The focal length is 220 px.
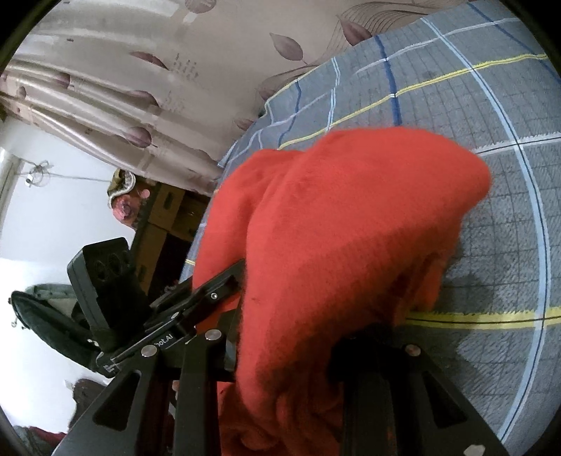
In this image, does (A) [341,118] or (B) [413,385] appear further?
(A) [341,118]

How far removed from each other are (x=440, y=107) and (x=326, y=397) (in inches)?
9.43

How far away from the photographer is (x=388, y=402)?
0.04 m

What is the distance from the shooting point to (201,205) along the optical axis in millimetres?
1121

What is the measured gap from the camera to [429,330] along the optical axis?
0.310 ft

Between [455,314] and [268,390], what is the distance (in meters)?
0.11

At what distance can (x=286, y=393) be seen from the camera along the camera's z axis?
0.07 metres

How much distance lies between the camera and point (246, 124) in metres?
0.60

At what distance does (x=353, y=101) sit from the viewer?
0.803ft

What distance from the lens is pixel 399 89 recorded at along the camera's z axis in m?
0.18

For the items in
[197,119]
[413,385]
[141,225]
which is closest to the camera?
[413,385]

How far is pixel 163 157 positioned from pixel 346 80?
0.76 metres

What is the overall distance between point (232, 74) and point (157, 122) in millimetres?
360

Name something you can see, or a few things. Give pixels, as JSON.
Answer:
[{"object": "red garment", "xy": [350, 216]}, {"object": "plaid sheet", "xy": [456, 88]}]

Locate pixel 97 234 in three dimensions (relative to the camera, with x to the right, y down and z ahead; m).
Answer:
(-1.285, -0.030, 1.120)

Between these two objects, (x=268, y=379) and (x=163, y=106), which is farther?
(x=163, y=106)

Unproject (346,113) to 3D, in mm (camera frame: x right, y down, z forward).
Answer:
(93, -171, 248)

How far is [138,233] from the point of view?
961 millimetres
